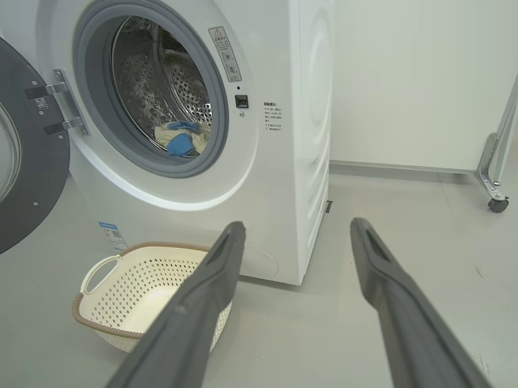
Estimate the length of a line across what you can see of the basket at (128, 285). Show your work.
Real span ≈ 22.5 cm
Edges: (94, 330), (163, 242)
Apparent span = √((163 − 94)² + (330 − 242)²) = 112 px
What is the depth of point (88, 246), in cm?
88.6
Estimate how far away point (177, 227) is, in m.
0.663
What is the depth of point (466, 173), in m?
1.104
